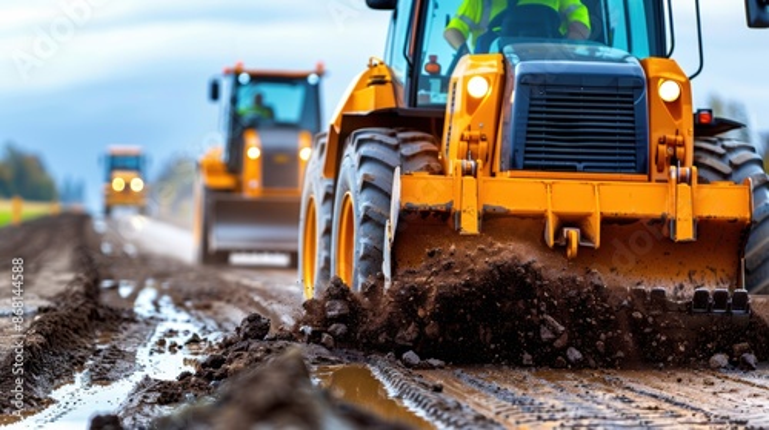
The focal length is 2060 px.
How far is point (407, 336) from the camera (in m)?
12.64
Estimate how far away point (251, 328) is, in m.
13.67
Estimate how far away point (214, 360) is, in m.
12.29
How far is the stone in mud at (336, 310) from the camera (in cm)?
1302.4
